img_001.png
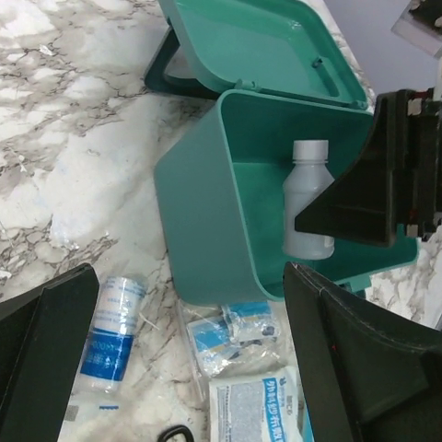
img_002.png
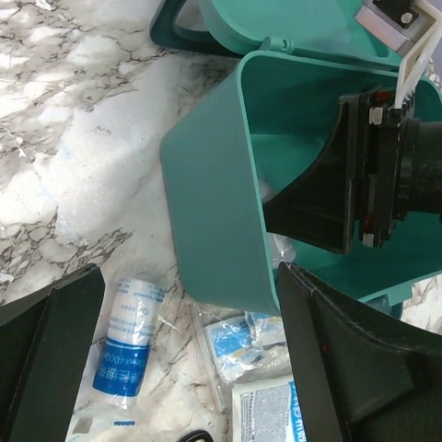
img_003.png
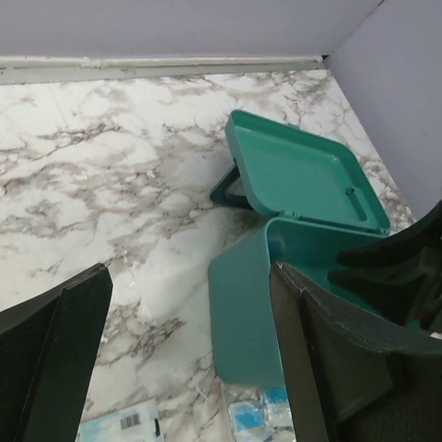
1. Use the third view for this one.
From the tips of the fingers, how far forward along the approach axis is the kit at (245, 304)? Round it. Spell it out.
nine centimetres
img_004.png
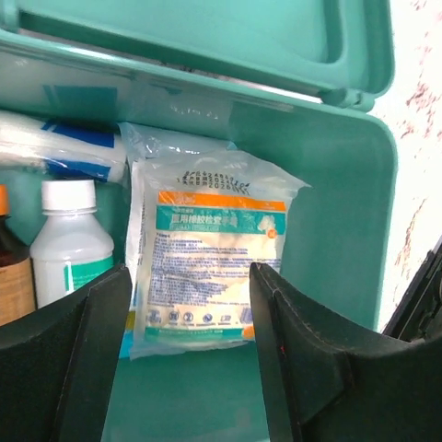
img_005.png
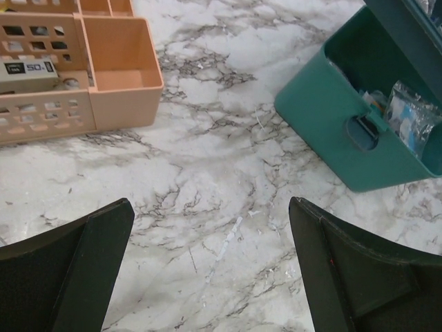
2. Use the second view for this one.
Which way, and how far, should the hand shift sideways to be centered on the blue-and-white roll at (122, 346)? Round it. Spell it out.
left five centimetres
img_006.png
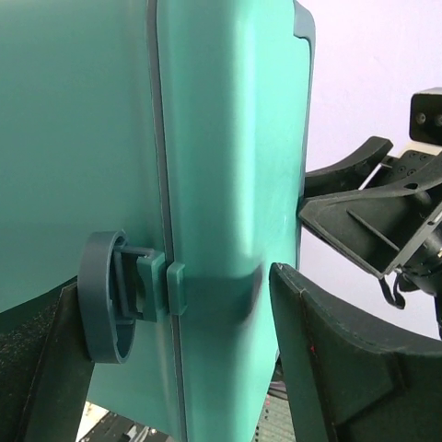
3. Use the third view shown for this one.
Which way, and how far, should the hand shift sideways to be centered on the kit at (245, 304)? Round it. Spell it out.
right five centimetres
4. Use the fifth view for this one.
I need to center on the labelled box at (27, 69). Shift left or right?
left
